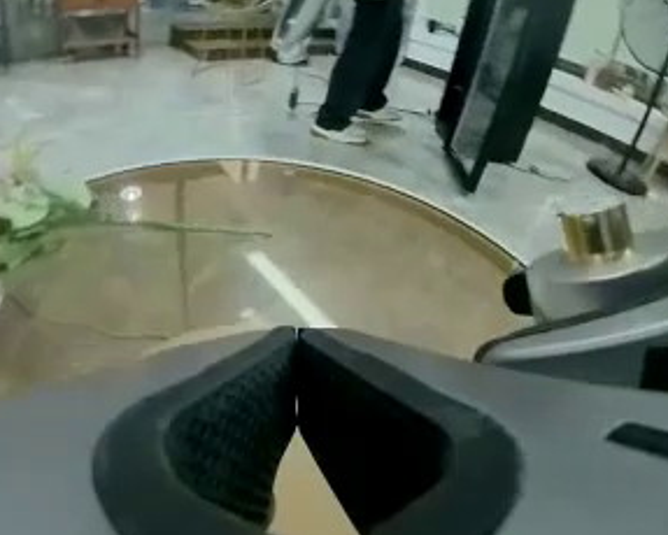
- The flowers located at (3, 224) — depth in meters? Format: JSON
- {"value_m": 0.20}
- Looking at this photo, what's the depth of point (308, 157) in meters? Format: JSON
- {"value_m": 1.34}
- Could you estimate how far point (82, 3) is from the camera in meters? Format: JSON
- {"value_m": 1.48}
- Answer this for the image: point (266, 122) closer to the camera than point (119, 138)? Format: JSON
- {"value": false}
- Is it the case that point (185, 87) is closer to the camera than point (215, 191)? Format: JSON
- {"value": false}
